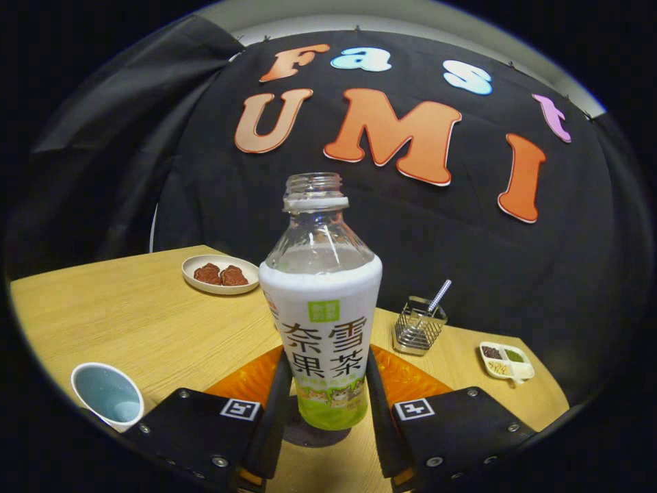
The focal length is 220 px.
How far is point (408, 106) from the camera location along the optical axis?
49.0 centimetres

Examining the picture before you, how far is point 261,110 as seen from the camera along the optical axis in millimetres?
646

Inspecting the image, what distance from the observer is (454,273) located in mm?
496

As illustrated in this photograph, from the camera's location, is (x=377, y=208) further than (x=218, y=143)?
No

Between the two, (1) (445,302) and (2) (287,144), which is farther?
(2) (287,144)

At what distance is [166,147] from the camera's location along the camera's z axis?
73.0cm

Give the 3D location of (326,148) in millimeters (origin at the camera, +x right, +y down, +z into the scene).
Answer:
(-5, -311, 566)

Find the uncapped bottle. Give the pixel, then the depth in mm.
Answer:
[324,329], 87 mm

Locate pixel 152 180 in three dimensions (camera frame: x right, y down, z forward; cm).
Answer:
(-79.2, -35.2, 73.5)

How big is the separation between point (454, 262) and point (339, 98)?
634mm

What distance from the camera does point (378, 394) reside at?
0.079 m

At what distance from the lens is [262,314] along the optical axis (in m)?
0.349

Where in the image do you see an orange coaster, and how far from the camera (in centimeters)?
(407, 380), 9.0 centimeters

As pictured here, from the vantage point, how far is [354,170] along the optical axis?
550 mm

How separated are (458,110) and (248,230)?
0.786 meters

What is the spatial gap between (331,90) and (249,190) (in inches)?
18.64

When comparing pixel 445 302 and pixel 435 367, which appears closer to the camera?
pixel 435 367

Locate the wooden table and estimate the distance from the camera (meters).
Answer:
(146,322), 0.245 meters

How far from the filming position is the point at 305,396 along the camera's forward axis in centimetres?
11.1

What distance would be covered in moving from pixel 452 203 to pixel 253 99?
32.24 inches
